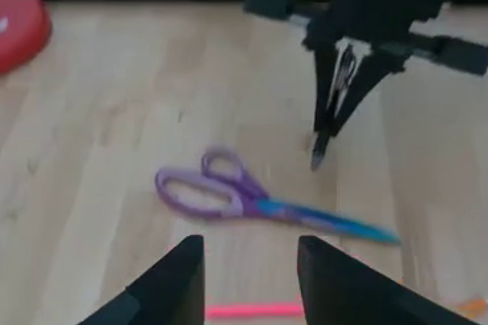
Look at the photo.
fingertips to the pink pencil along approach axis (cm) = 17.1
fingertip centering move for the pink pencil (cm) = right 4.2, down 14.3
